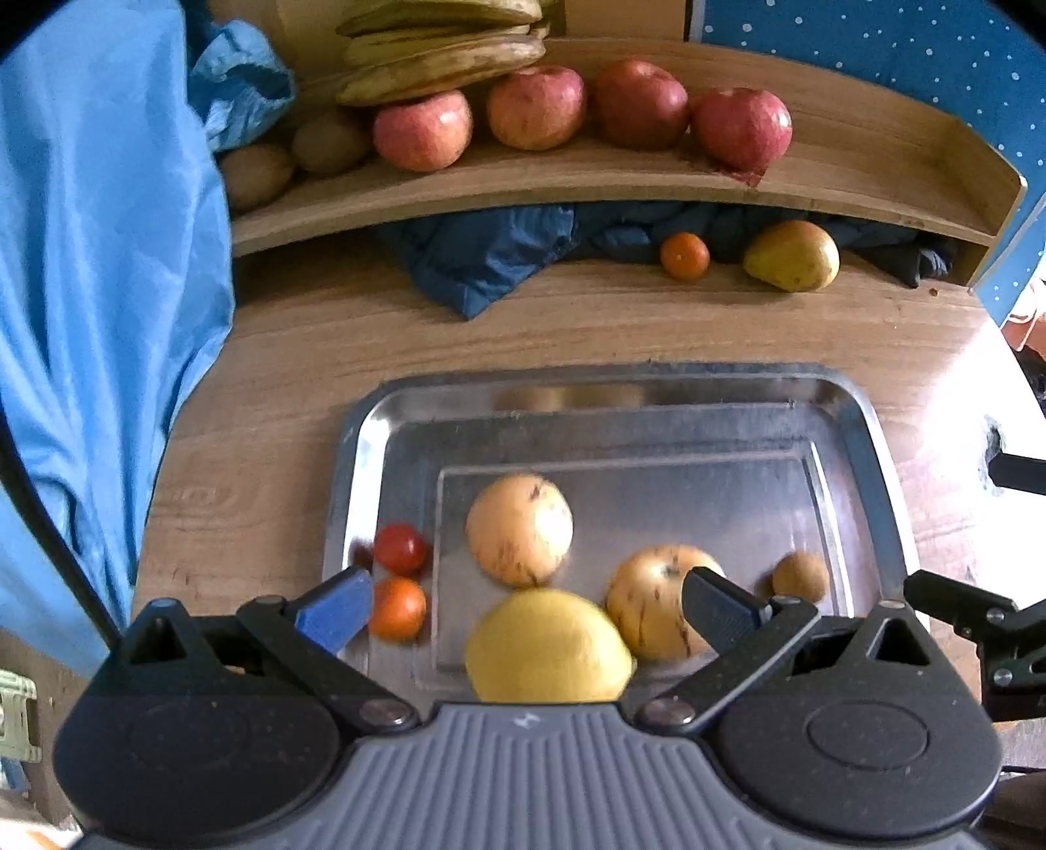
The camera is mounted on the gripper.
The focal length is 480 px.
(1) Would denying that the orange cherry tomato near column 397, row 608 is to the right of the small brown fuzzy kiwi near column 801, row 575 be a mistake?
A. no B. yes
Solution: A
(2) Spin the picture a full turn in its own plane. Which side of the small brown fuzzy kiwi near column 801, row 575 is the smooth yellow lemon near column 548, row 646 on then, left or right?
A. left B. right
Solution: A
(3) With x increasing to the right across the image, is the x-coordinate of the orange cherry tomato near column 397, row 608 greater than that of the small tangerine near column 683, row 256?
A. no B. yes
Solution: A
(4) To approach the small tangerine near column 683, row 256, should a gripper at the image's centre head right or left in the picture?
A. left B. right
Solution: B
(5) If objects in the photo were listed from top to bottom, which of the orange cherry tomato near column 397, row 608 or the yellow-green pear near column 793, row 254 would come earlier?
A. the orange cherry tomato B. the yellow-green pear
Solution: B
